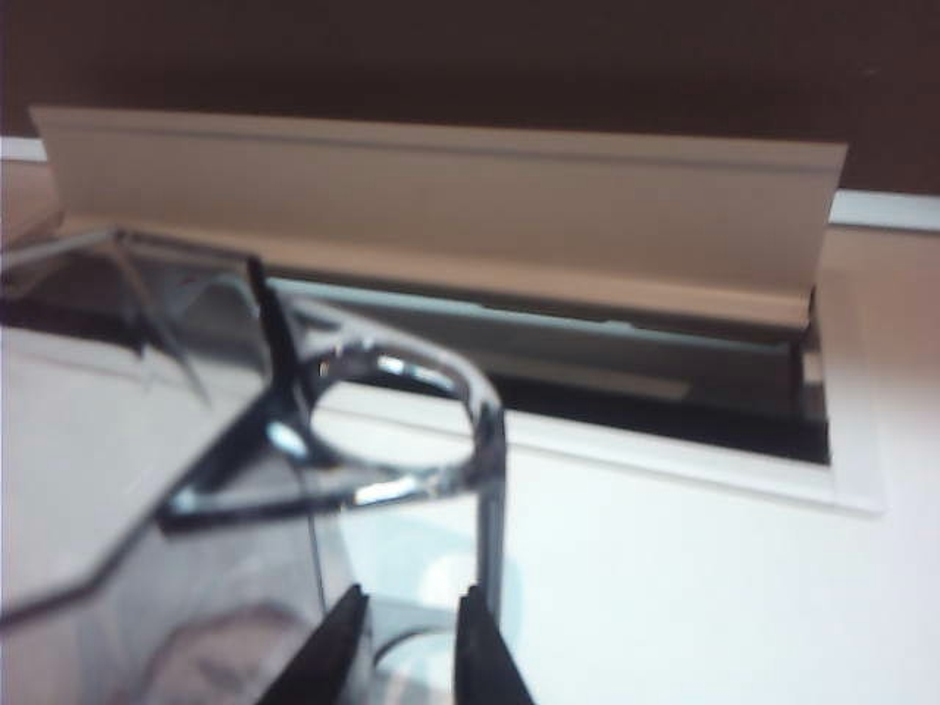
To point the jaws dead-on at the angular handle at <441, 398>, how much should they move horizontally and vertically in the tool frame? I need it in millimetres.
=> 6 mm to the left / 51 mm down
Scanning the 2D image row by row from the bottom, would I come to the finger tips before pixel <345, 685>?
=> no
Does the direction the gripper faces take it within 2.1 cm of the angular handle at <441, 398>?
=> no
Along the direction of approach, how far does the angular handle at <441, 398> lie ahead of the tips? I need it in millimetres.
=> about 123 mm
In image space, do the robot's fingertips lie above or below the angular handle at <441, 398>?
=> below
